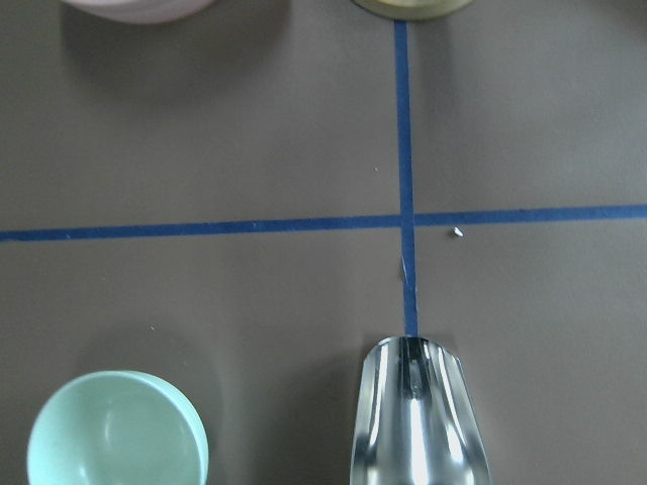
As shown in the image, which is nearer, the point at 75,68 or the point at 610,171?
the point at 610,171

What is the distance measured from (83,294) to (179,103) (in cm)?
18.2

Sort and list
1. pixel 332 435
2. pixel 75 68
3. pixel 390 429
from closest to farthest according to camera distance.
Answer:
pixel 390 429 → pixel 332 435 → pixel 75 68

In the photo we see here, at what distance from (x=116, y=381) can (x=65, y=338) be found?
0.215ft

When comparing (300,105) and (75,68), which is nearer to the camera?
(300,105)

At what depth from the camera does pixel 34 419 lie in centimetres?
40.2

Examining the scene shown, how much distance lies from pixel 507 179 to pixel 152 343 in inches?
12.44

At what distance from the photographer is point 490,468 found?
35.5 centimetres

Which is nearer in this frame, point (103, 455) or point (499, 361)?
point (499, 361)

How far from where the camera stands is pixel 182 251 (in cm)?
39.0

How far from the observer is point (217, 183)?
38.7 cm

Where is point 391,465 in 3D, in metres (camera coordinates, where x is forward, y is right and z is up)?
(0.339, 0.049, -0.163)

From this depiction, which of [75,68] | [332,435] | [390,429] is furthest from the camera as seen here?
[75,68]

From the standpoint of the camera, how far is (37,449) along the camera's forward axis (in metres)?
0.352

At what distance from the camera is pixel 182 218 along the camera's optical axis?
39.0 cm

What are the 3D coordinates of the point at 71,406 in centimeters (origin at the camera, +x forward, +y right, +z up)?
(37.1, -20.2, -13.2)

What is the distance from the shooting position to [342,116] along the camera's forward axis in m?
0.376

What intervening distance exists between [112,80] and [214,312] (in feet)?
0.714

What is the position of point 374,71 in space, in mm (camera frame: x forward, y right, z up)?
(374, 40, 136)

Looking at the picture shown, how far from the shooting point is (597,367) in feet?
1.142

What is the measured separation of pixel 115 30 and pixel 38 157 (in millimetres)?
128

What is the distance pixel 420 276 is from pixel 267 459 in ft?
0.628

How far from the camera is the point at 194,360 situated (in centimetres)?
38.6
